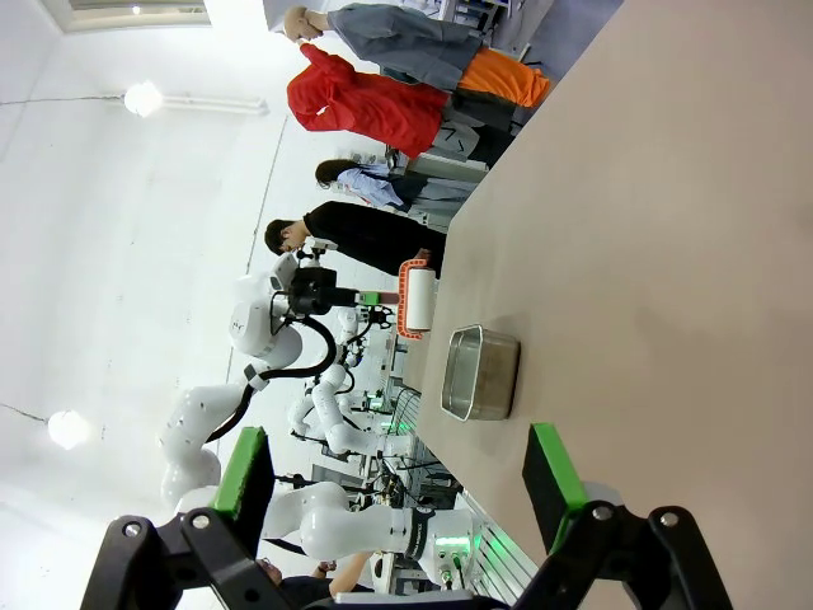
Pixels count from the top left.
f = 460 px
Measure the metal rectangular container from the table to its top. The metal rectangular container rises 5.9 cm from the table.
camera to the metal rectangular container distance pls The camera sees the metal rectangular container at a depth of 55.2 cm.
